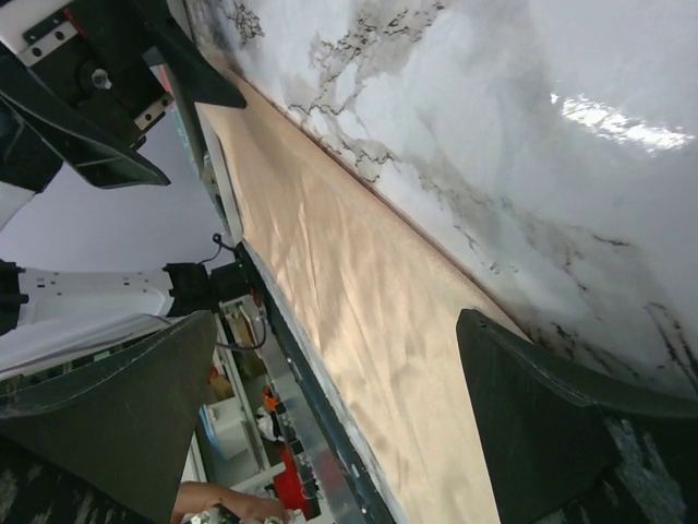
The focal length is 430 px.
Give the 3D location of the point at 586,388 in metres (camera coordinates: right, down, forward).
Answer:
(0.044, 0.023, 0.079)

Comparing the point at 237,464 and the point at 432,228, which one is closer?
the point at 432,228

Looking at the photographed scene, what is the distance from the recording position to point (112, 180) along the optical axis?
1.071 feet

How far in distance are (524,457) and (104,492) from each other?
0.087m

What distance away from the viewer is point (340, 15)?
0.166m

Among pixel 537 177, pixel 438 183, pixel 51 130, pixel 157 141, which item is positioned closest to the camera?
pixel 537 177

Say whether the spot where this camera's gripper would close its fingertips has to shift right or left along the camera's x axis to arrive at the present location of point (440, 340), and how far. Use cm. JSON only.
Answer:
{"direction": "right", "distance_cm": 4.4}

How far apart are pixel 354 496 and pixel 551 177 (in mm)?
530

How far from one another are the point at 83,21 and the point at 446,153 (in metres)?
0.311

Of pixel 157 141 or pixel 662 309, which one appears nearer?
pixel 662 309

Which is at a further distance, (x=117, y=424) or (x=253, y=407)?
(x=253, y=407)

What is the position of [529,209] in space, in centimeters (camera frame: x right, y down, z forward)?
(4.6, -1.4, 11.1)

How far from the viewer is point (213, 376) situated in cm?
268.0

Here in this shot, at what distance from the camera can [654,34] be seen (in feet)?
0.236

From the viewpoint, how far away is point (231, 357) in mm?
2739

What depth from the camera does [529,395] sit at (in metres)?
0.089

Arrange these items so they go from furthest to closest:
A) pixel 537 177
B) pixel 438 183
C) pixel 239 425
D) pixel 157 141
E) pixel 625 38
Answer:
pixel 239 425 > pixel 157 141 > pixel 438 183 > pixel 537 177 > pixel 625 38

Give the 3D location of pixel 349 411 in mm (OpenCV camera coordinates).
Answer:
(-2, 130, 378)

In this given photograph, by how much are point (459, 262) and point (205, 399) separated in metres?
2.768

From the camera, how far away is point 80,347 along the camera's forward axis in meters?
0.932

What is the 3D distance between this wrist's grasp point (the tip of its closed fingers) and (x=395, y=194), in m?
0.061

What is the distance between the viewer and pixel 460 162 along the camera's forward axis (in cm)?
13.0

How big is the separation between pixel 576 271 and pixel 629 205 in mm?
23

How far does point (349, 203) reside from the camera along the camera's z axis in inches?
8.67

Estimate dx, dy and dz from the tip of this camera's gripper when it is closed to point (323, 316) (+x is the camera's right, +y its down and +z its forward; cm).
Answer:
(-1.8, 2.4, 21.3)

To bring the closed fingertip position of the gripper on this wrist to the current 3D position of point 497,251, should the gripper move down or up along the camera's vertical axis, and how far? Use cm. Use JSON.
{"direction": "up", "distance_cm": 2.3}

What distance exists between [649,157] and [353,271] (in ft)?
0.606
